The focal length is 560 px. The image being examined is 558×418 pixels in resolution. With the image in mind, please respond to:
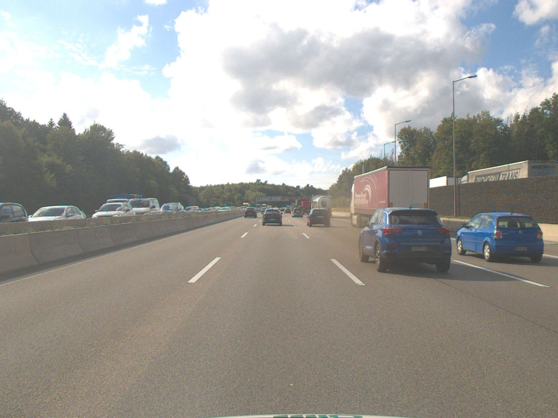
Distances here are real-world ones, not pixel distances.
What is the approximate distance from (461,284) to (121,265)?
8.58 metres

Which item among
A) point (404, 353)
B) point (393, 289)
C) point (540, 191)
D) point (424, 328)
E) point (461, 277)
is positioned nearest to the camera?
point (404, 353)

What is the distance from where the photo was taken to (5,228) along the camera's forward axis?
1558 centimetres

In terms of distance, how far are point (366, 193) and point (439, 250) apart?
2931 centimetres

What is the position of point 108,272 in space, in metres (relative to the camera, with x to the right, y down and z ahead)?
(-4.00, 1.42, 13.27)

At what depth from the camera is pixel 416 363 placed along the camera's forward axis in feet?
18.4

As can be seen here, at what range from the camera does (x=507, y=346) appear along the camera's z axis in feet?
20.9

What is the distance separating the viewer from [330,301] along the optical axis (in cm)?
945

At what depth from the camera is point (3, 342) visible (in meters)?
6.50

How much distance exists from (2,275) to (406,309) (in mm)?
8777

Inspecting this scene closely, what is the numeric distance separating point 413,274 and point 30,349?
9159 millimetres

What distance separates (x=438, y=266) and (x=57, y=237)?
10.5 m

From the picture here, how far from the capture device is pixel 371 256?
591 inches

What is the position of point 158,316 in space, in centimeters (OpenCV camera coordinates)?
(-170, 144, 798)

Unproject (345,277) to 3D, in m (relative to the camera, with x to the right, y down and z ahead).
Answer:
(1.48, 1.46, 12.51)

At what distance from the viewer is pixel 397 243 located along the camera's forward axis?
40.0 ft

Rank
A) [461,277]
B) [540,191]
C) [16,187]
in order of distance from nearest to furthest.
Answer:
[461,277], [540,191], [16,187]

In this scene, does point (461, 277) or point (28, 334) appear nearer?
point (28, 334)

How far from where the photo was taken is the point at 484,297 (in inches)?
384

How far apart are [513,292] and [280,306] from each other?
449 cm

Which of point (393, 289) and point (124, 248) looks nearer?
point (393, 289)

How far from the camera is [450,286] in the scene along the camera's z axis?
1122 cm

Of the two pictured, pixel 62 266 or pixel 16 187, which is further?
pixel 16 187
